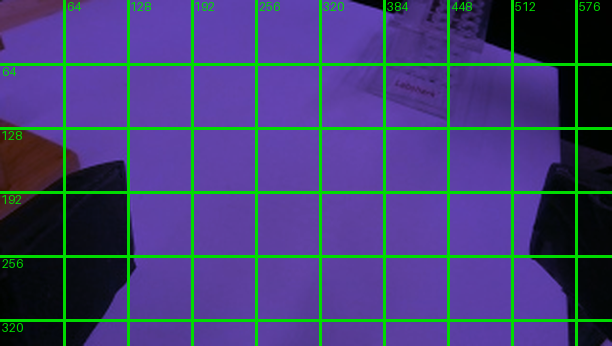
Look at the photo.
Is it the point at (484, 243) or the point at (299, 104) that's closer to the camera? the point at (484, 243)
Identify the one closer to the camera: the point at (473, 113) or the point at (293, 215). the point at (293, 215)
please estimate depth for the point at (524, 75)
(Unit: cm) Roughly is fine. ~48 cm
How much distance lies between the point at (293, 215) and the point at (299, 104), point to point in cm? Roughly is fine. ~13 cm
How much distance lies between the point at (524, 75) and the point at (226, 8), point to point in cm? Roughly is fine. ~35 cm
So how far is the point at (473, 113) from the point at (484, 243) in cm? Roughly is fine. ~16 cm
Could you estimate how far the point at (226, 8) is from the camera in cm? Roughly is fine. ~48 cm
